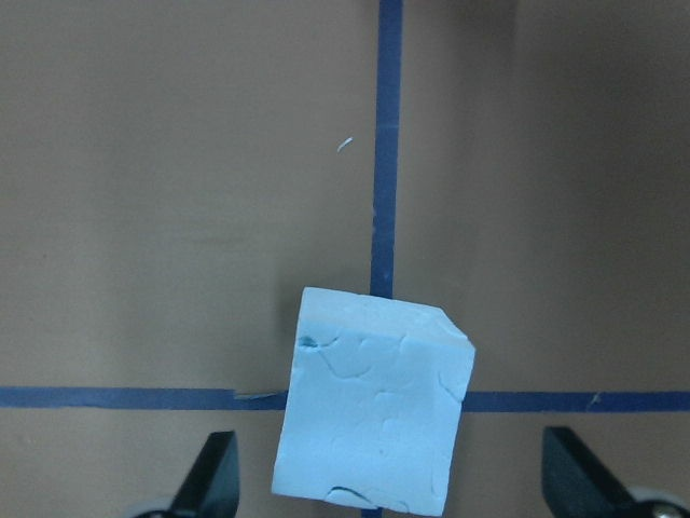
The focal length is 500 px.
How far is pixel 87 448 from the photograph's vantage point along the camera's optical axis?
22.2cm

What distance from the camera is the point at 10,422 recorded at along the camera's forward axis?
219mm

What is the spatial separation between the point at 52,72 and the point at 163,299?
3.99 inches

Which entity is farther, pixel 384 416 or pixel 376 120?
pixel 376 120

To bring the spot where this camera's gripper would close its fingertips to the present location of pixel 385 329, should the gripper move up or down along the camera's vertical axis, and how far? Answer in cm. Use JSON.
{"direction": "up", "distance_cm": 3.5}

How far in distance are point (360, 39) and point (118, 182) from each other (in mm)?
116

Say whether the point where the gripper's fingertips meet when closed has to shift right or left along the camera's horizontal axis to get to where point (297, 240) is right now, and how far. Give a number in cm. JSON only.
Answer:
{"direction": "left", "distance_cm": 3.4}

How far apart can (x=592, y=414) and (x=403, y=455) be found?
0.11 meters

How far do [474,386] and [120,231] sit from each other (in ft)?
0.55

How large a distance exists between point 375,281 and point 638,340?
121 millimetres

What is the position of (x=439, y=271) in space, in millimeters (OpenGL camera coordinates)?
(39, -4, -215)

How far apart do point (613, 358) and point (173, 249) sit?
0.20 m

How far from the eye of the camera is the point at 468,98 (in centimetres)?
20.6

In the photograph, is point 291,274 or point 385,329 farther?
point 291,274

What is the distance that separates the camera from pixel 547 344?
0.22 m

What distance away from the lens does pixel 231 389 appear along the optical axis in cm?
22.0

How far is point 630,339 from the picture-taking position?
0.22m

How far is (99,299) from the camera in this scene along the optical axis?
0.21m

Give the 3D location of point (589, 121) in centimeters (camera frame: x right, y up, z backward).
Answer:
(10.1, 5.8, -20.9)

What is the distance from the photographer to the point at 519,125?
208mm

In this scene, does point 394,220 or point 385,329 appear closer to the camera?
point 385,329

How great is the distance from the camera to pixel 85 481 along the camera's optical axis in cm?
22.4

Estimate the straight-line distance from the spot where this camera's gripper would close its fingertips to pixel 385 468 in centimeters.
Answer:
1.0

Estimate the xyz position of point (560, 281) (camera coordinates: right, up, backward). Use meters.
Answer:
(0.092, -0.009, -0.217)

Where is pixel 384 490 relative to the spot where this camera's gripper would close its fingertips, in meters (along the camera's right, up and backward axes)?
(-0.001, -0.017, -0.003)
